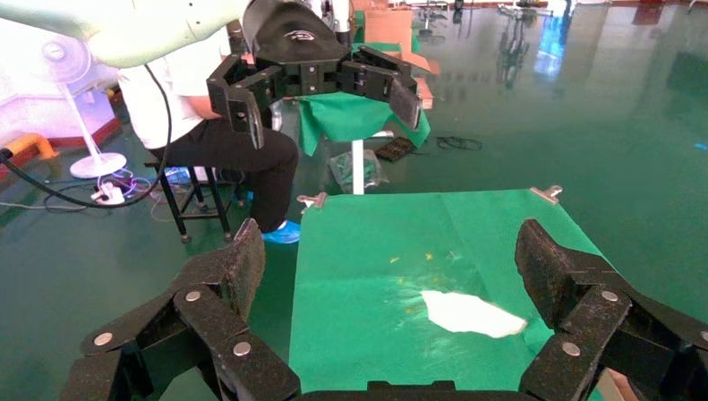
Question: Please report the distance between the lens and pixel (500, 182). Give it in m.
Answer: I'd estimate 2.231m.

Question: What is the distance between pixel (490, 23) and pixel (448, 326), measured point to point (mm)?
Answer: About 5837mm apart.

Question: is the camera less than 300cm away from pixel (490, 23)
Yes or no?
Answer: No.

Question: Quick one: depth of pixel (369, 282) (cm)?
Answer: The depth is 70.1cm.

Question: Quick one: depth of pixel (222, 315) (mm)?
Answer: About 92mm from the camera.

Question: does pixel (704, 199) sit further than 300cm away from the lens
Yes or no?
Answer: No.

